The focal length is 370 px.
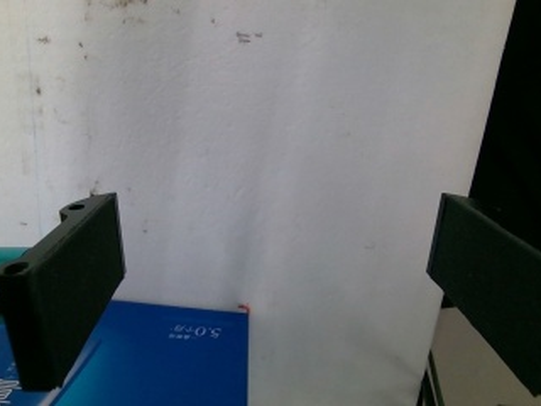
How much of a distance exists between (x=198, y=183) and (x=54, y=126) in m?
0.10

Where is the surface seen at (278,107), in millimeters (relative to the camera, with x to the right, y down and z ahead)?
(4, -62, 241)

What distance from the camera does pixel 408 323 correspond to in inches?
11.31

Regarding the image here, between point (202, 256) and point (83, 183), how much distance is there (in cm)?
9.7

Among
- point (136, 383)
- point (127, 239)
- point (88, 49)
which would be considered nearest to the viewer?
point (136, 383)

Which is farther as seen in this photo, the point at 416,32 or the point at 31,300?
the point at 416,32

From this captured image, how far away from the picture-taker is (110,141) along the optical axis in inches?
9.42

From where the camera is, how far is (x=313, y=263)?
0.886ft

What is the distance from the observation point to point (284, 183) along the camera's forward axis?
254 mm

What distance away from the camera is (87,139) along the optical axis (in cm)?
23.8

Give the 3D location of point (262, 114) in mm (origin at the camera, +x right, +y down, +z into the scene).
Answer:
(-5, -58, 241)

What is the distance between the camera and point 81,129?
236 millimetres

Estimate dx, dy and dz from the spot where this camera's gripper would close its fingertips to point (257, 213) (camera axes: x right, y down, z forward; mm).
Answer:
(-11, 0, 144)

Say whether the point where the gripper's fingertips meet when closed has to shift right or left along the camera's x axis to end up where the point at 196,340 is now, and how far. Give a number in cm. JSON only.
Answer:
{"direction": "left", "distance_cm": 4.9}

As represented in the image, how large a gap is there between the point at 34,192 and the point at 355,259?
233 mm

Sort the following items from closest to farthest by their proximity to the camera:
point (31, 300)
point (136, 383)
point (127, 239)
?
1. point (31, 300)
2. point (136, 383)
3. point (127, 239)

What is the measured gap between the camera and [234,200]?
0.835 ft

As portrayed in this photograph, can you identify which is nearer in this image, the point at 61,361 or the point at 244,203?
the point at 61,361

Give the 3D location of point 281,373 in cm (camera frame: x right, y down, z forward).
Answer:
(0.8, 13.5, 29.3)

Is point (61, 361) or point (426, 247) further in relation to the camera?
point (426, 247)

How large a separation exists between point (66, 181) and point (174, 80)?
103mm

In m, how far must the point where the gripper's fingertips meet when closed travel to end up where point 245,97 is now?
0.15

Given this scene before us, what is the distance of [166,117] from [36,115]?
8.7 centimetres

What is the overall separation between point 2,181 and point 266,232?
0.19 meters

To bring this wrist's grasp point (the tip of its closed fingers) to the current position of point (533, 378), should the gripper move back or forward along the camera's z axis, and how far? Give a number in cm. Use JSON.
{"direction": "back", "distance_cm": 4.1}

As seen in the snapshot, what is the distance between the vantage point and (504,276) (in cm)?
8.0

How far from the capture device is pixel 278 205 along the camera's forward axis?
25.7 centimetres
